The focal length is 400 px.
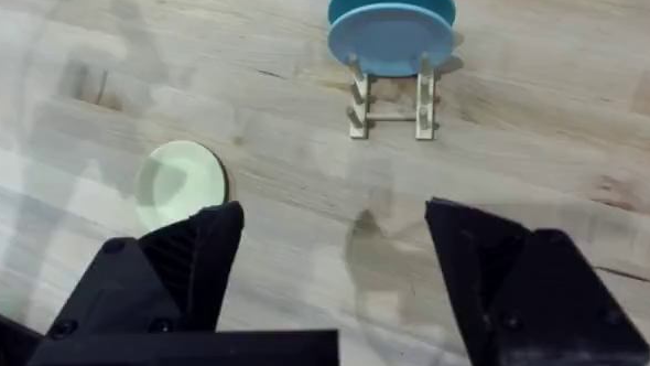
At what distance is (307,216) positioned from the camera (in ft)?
1.429

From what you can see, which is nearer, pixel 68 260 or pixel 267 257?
pixel 267 257

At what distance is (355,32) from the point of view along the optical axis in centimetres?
35.1

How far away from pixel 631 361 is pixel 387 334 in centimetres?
32.7

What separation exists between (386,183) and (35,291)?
1.483 ft

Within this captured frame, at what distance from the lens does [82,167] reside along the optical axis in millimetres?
508

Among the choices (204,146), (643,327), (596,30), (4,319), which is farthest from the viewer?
(4,319)

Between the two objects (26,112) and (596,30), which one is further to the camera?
(26,112)

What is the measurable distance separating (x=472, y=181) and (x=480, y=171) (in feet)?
0.043

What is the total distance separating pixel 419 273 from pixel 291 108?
0.224 m

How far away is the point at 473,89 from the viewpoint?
40.8 cm

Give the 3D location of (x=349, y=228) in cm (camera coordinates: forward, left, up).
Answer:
(42.4, -2.6, -4.8)

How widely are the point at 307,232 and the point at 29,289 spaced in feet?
1.205

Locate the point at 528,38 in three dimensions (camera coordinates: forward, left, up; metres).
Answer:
(0.401, -0.204, 0.146)

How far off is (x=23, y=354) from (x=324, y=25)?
20.66 inches

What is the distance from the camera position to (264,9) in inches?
18.49

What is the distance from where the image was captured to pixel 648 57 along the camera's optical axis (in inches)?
14.74

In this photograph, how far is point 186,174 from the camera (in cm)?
47.0

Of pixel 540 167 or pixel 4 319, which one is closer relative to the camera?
pixel 540 167

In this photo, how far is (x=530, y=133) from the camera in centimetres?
39.2

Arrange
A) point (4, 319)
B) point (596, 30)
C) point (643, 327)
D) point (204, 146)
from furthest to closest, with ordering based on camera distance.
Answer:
point (4, 319) → point (204, 146) → point (596, 30) → point (643, 327)

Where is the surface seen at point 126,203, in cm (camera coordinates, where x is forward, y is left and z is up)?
(48.8, 23.9, -2.5)

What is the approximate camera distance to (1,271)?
1.710ft
